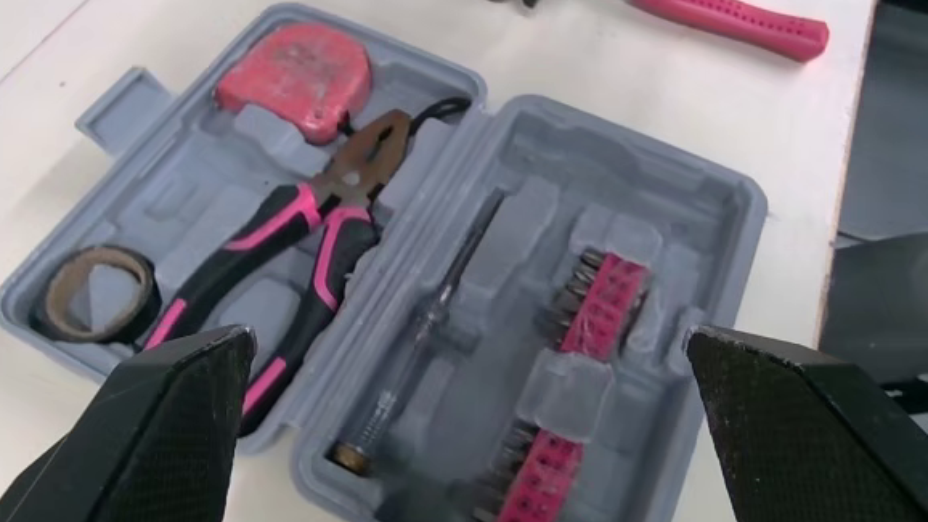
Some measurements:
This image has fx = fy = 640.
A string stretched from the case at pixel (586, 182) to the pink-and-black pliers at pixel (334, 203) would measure 10.8 cm.
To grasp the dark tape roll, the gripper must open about 4.4 cm.
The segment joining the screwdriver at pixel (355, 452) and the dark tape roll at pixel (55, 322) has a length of 12.3 cm.
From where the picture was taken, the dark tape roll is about 23.3 cm away.
